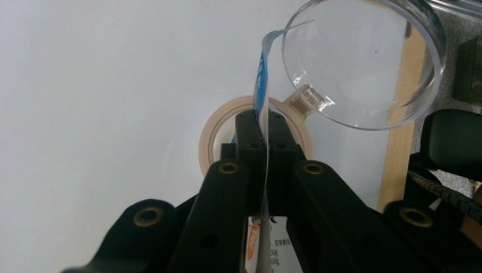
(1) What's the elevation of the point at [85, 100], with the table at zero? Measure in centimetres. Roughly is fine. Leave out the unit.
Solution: 0
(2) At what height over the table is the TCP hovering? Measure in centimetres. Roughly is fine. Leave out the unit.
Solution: 15
